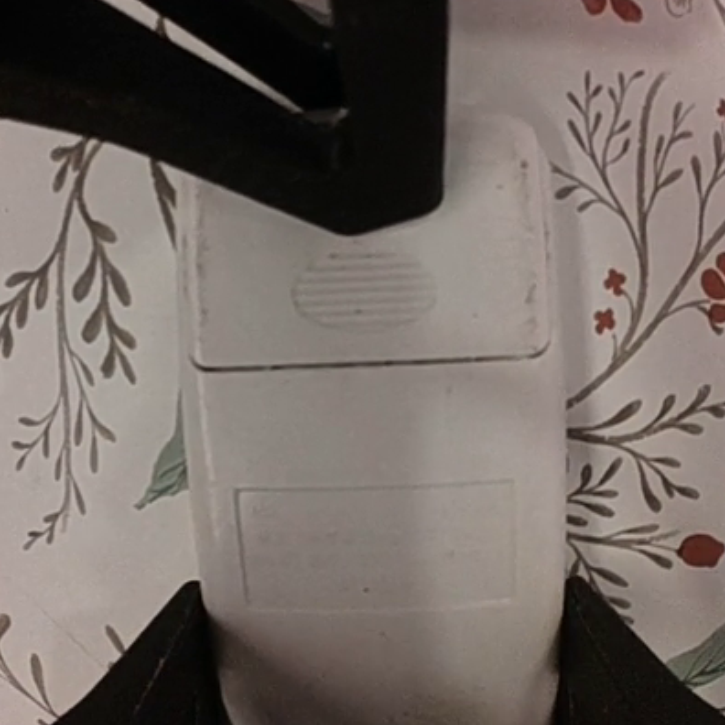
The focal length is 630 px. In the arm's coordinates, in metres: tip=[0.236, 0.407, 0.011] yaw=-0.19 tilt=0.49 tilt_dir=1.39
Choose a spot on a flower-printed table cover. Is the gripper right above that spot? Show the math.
Flower-printed table cover: pixel (724, 37)
Where the gripper would land: (385, 613)
Error right in the picture ≈ 0.066 m
Error up in the picture ≈ 0.098 m
Picture right, in the arm's axes = (cos(yaw), sin(yaw)) = (cos(-0.19), sin(-0.19)) = (0.982, -0.189)
Picture up, in the arm's axes = (-sin(yaw), cos(yaw)) = (0.189, 0.982)
Move = error right × picture right + error up × picture up = 0.066 × (0.982, -0.189) + 0.098 × (0.189, 0.982) = (0.083, 0.084) m
Target = tip + move = (0.236, 0.407) + (0.083, 0.084) = (0.319, 0.491) m
Distance to move = √(0.083² + 0.084²) = 0.118 m
Lined up (within 0.02 m)? 0.118 ≥ 0.02, so no
